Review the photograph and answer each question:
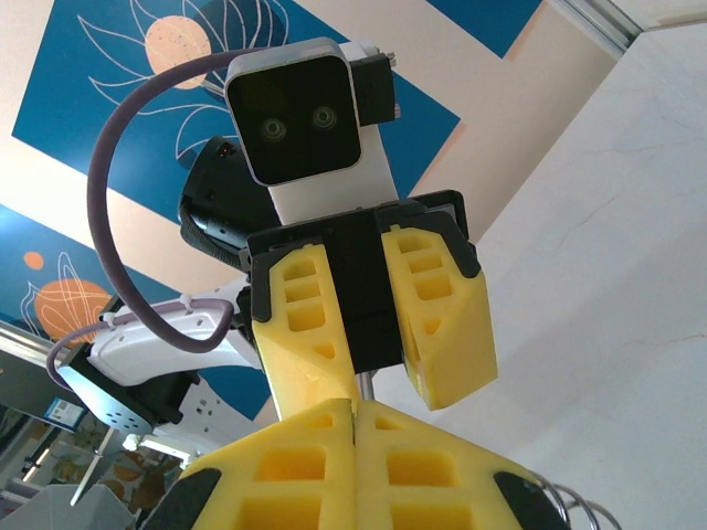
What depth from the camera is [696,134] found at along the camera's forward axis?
440 mm

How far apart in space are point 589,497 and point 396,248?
13.44 inches

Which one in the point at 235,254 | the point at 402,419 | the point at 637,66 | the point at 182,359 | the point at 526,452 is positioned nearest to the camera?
the point at 402,419

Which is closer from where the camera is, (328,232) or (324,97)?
(324,97)

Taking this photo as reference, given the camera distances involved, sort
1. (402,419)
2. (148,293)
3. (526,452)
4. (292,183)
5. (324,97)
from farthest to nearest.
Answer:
(148,293) > (526,452) > (292,183) > (324,97) > (402,419)

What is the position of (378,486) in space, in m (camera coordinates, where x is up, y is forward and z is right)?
(-0.031, 0.060, 0.004)

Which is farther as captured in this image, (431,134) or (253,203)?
(431,134)

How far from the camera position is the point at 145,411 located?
1.403 ft

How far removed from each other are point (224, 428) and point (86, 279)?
1.599ft

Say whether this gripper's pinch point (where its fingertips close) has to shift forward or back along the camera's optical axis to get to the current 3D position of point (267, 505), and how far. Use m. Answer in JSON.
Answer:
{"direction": "back", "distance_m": 0.035}

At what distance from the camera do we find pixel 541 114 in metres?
0.72

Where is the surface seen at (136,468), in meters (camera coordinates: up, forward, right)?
(-1.365, 2.881, -1.439)

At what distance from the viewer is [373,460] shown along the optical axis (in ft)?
0.22

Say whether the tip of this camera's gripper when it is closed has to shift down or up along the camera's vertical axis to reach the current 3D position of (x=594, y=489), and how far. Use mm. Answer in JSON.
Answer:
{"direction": "down", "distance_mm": 151}

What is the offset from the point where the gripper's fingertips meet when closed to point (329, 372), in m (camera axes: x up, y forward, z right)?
(0.007, 0.013, -0.007)

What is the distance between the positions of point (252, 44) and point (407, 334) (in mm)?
674

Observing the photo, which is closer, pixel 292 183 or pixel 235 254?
pixel 292 183

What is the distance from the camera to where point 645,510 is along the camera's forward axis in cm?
31.4

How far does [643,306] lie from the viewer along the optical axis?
0.40 metres

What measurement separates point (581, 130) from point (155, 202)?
2.283 feet

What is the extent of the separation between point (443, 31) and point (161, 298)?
0.68m

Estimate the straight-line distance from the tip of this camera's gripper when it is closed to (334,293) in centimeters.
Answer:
4.4

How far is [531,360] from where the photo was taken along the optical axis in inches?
19.21

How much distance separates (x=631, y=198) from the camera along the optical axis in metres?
0.47

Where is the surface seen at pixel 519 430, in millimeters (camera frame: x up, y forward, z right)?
(-173, 453, 177)

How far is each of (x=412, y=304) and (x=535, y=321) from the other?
44.6cm

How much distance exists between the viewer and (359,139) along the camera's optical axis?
157mm
